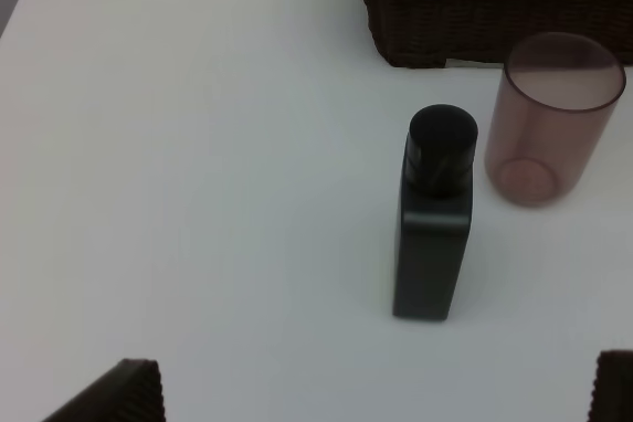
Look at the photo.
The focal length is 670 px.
### Give me the direct distance from the dark pump bottle at (x=432, y=220) to the mauve cup at (x=551, y=120). Answer in a sentence.
The Euclidean distance from the dark pump bottle to the mauve cup measures 102 mm.

### how long is the mauve cup actually, not in the image
Answer in a sentence.
Lengthwise, the mauve cup comes in at around 107 mm.

### Could you tell me the width of the mauve cup? Answer in a sentence.
From the image, the width of the mauve cup is estimated at 61 mm.

### Which has the larger depth value, the dark pump bottle or the mauve cup? Answer in a sentence.
Between the dark pump bottle and the mauve cup, the greater distance from the camera belongs to the mauve cup.

